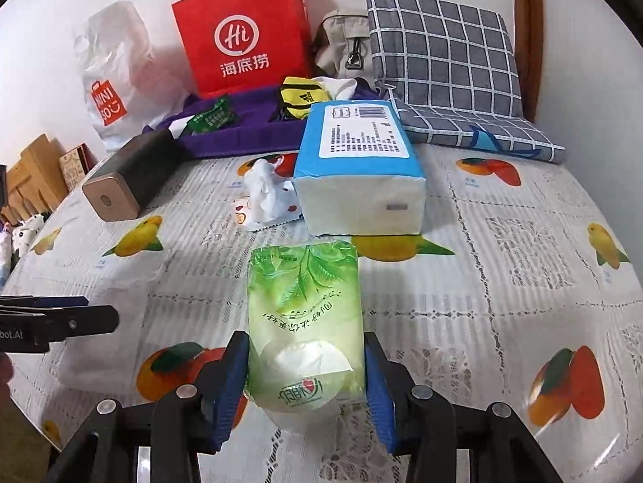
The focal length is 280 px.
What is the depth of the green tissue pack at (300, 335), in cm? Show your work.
True span: about 4.5 cm
Edges: (250, 337), (363, 334)
Span in pixels = sqrt((363 - 250)^2 + (337 - 334)^2) = 113 px
Distance = focal length * true span / span in pixels = 280 * 4.5 / 113 = 11.2 cm
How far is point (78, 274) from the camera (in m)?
0.234
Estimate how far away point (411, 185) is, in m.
0.166
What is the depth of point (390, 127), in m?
0.202
